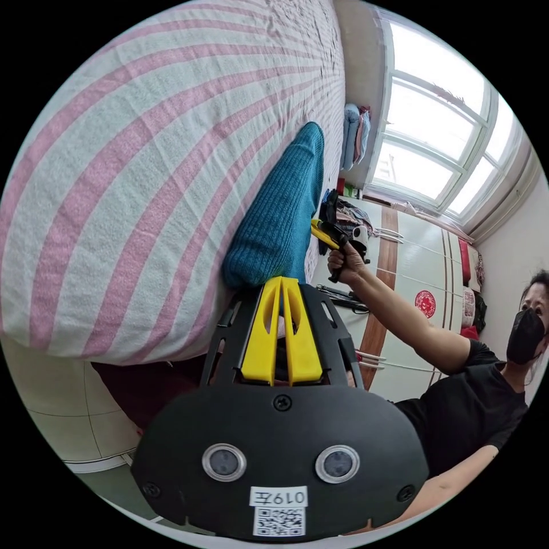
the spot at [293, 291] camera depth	10.8 cm.
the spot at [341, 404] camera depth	4.3 cm.
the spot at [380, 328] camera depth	119.0 cm.
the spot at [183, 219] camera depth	7.0 cm.
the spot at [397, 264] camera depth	130.4 cm.
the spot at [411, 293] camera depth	119.5 cm.
